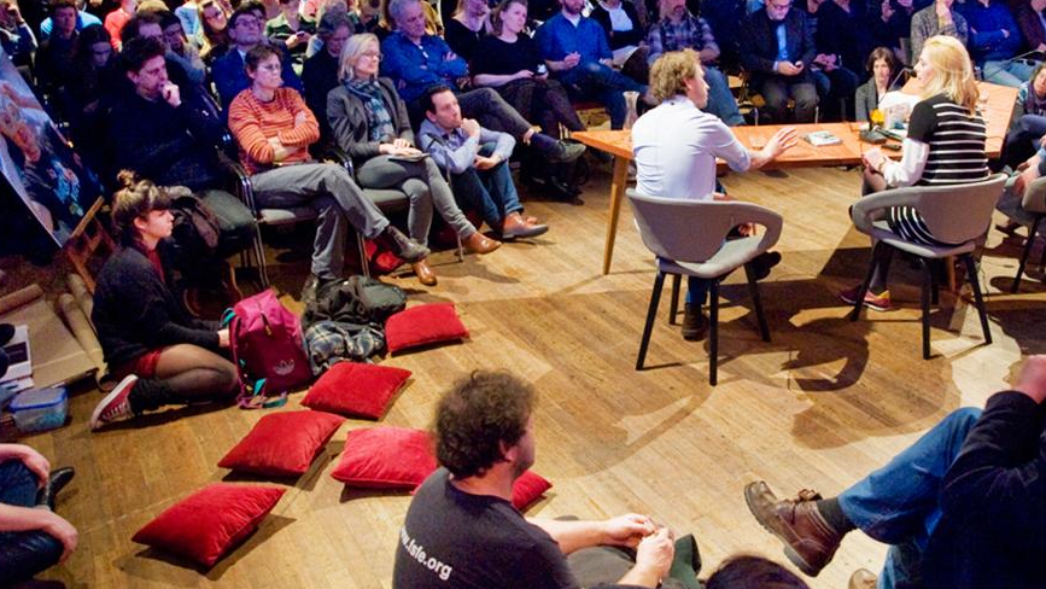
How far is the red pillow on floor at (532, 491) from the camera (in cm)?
350.6
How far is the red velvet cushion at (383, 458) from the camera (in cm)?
360.5
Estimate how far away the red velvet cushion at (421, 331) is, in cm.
465.6
